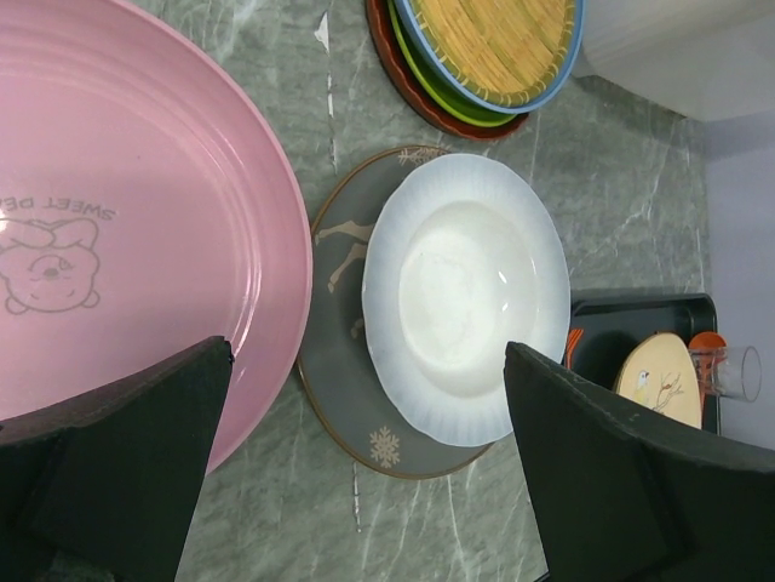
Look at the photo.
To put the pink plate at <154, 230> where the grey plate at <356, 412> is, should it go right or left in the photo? Right.
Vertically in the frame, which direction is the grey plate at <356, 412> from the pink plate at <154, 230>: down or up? Down.
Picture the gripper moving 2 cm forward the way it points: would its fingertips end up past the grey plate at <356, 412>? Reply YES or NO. NO.
